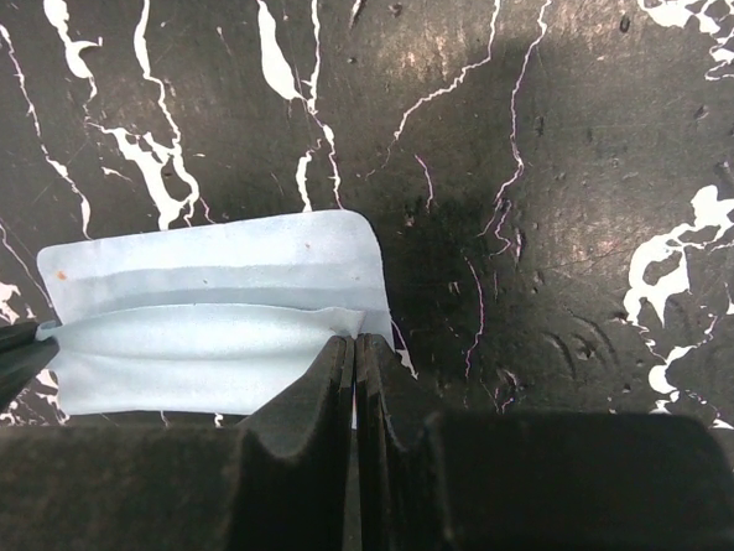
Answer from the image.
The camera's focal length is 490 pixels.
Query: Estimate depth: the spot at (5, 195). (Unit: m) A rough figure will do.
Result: Roughly 0.18 m
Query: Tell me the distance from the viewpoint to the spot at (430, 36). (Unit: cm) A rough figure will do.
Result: Roughly 13 cm
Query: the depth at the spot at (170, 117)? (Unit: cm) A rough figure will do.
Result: Roughly 16 cm
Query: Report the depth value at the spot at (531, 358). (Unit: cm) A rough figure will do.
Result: Roughly 15 cm
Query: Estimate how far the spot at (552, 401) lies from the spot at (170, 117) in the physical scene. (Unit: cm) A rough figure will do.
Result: Roughly 15 cm
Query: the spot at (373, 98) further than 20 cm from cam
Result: No
